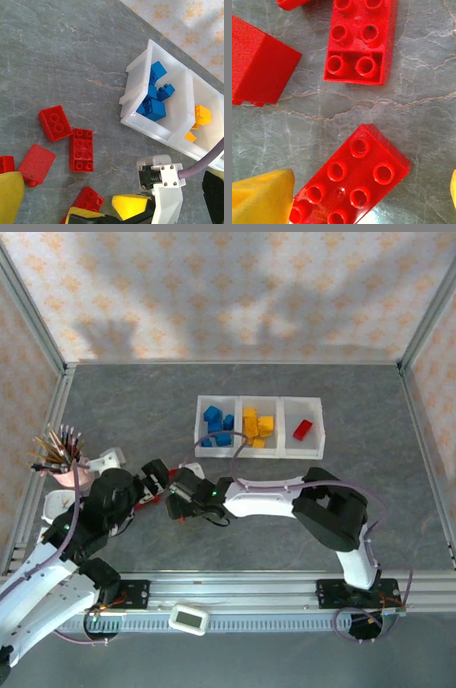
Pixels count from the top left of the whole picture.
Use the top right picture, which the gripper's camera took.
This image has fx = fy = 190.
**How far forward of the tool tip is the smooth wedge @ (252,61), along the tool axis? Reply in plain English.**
In the pointing direction, the distance still to close between the jaws and the smooth wedge @ (252,61) is 2.9 centimeters.

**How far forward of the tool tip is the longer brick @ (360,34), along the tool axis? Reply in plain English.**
In the pointing direction, the distance still to close between the jaws and the longer brick @ (360,34) is 3.0 centimeters.

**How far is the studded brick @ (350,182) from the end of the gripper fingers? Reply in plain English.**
Distance from the fingertips to the studded brick @ (350,182): 1.1 centimeters.

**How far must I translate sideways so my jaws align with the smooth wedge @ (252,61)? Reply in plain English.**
The left-right offset of the smooth wedge @ (252,61) with respect to the end effector is 6.2 centimeters to the left.

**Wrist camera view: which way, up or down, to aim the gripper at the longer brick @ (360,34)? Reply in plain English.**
To face the longer brick @ (360,34) head-on, the arm should shift in its camera frame up.

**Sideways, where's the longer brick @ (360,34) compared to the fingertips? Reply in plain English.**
The horizontal offset in the image from the tool tip to the longer brick @ (360,34) is 0.6 centimeters to the left.

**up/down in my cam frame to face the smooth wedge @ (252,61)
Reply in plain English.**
To point straight at the smooth wedge @ (252,61), the robot's hand shifts in its camera picture up.

